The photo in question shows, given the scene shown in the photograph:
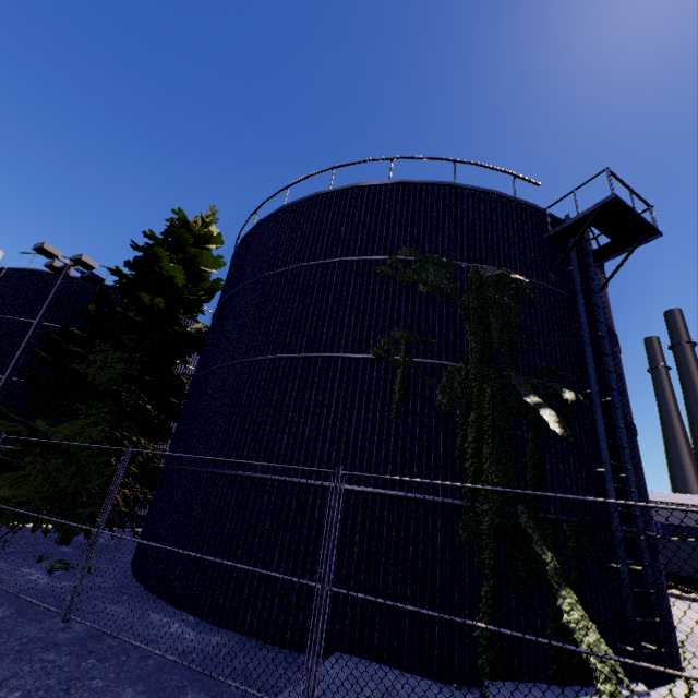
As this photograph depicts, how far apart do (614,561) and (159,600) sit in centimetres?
1044

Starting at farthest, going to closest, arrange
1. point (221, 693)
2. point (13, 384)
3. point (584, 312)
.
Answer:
point (13, 384)
point (584, 312)
point (221, 693)

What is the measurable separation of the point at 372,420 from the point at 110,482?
436 inches

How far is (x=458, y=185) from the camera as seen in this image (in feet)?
36.0

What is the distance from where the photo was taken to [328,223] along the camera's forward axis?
36.8 feet

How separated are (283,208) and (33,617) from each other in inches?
487

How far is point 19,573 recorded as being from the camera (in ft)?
28.5

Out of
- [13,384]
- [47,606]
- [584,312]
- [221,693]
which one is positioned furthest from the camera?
[13,384]

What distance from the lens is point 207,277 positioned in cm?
1752

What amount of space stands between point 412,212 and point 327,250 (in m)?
2.83

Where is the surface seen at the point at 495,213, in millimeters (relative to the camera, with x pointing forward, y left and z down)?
(10750, -4518, -4182)

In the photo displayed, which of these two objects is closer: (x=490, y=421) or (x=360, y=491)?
(x=360, y=491)

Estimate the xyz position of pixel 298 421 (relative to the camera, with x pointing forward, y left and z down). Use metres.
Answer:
(8.52, 1.24, 1.77)

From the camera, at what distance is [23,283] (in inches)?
755

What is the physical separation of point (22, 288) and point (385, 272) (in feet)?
69.1

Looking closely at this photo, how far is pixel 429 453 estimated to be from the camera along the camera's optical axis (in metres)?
7.70

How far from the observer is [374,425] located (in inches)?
316

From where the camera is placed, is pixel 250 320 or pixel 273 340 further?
pixel 250 320

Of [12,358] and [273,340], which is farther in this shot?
[12,358]

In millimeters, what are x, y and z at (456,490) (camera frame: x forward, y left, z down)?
(7402, -2279, 2996)

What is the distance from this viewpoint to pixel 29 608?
6.74 metres

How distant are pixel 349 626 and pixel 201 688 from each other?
2664 millimetres

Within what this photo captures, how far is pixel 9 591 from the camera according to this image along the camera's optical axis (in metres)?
7.13
